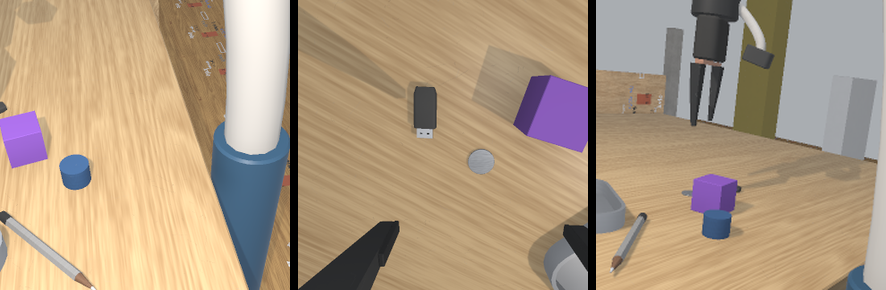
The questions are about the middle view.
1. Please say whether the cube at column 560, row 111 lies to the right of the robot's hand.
Yes.
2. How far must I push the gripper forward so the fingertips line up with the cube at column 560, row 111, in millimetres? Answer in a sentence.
Counting only the direction the gripper points, the cube at column 560, row 111 is ahead of the jaw tips by 64 millimetres.
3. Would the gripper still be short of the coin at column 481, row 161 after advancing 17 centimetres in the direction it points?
No.
